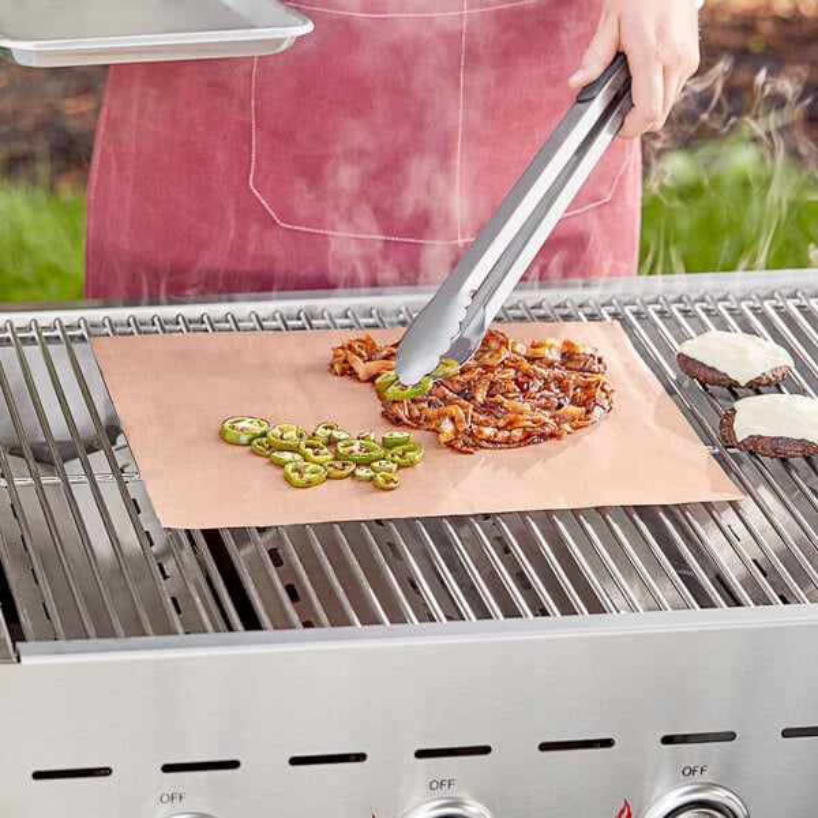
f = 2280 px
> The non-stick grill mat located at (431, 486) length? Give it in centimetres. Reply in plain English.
That's around 41 cm.
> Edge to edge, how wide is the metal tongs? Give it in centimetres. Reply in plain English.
About 4 cm.
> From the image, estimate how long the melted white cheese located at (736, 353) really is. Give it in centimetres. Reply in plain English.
Approximately 8 cm.
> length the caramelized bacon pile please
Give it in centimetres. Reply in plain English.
Around 20 cm, longest side.
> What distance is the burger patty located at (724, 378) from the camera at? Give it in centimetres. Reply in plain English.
It's 163 cm away.
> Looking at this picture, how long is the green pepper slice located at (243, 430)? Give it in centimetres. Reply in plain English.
3 cm.
